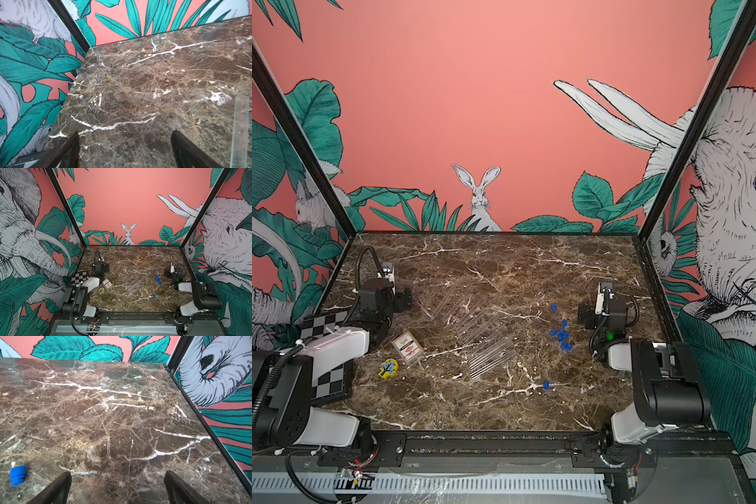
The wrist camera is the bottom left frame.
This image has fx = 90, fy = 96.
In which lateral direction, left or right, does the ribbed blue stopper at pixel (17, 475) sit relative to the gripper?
left
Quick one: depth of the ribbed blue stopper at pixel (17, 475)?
12.7cm
